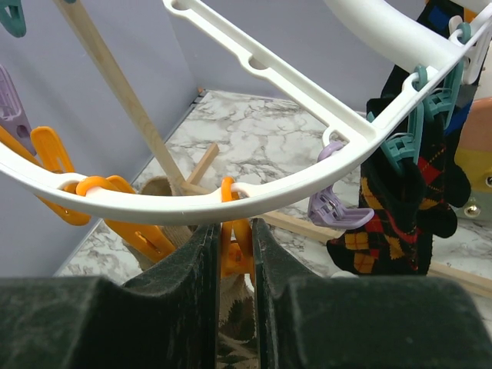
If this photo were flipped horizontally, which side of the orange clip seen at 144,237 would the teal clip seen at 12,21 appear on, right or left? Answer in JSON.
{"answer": "right"}
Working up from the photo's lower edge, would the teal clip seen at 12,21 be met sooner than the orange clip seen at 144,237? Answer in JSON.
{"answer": "no"}
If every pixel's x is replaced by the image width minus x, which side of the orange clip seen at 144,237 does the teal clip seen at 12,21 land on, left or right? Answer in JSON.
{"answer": "right"}
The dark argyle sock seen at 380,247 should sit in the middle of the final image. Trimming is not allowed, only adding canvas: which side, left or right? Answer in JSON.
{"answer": "right"}
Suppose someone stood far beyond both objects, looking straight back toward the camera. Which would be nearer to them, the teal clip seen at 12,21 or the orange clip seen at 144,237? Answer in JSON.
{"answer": "the teal clip"}
